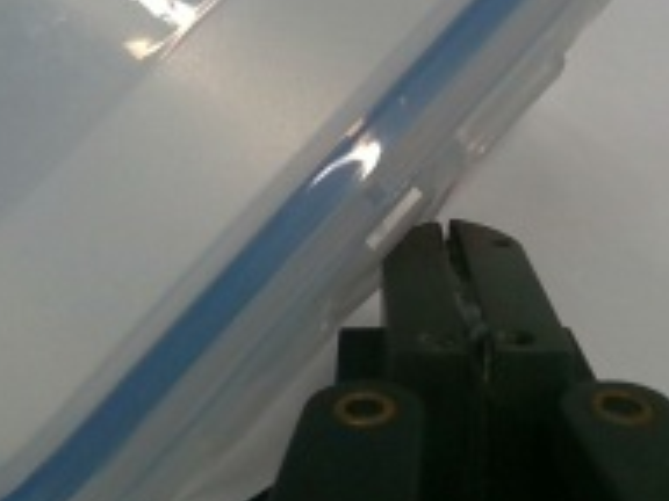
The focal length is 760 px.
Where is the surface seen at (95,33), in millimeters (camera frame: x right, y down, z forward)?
(-53, -49, 172)

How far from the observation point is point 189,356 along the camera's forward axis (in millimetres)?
99

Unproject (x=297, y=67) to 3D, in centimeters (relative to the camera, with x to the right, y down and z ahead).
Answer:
(-0.8, -4.0, 16.5)

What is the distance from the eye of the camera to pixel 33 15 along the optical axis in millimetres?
175

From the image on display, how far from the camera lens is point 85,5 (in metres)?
0.174

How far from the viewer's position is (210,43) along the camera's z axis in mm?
169

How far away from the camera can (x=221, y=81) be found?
0.544ft

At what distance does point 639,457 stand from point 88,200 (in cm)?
12.7

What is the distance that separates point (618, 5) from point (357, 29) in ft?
0.192

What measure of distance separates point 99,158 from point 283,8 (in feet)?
0.170

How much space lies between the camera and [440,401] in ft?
0.256

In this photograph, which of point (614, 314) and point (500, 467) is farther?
point (614, 314)

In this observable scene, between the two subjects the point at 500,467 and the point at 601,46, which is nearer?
the point at 500,467

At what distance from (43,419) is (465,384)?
8.8 cm

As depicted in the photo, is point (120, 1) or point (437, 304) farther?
point (120, 1)

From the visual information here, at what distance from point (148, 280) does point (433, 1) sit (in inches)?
3.38

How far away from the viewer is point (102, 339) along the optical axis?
0.469 ft

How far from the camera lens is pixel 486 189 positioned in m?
0.156

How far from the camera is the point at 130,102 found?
0.547 ft

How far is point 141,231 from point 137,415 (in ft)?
0.209

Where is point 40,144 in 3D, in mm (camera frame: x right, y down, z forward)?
(-63, -23, 166)
